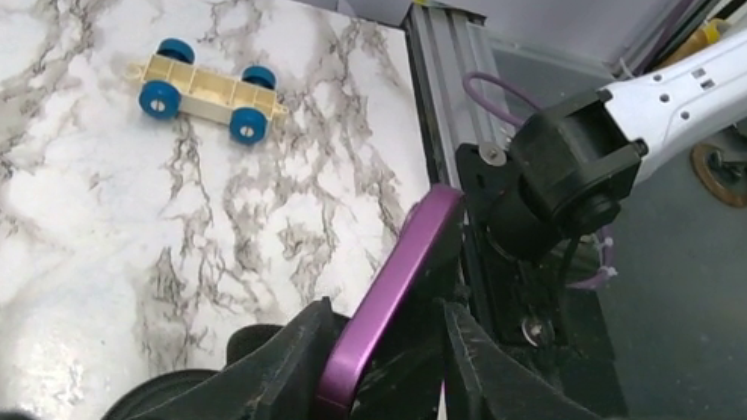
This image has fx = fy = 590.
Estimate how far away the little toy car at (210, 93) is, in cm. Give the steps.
Real size ≈ 12.0 cm
Edges: (130, 67), (279, 115)
Size in pixels = √((279 − 130)² + (115 − 67)²) = 157 px
Depth = focal length × real size ÷ size in pixels = 590 × 12.0 ÷ 157 = 45.1 cm
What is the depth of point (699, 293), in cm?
59.0
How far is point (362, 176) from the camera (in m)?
0.492
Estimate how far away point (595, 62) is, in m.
0.754
